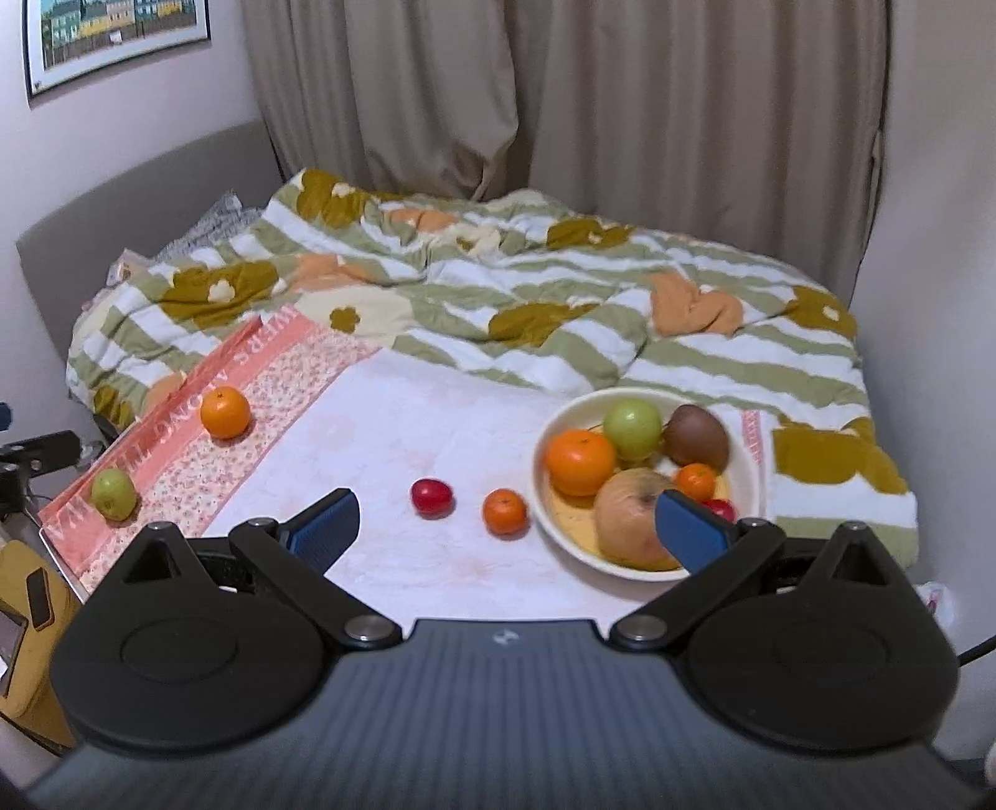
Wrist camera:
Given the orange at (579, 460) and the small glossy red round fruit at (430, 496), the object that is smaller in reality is the small glossy red round fruit.
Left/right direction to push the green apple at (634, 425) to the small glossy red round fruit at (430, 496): left.
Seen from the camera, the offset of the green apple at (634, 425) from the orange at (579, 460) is 5.1 centimetres right, 2.4 centimetres up and 2.3 centimetres forward.
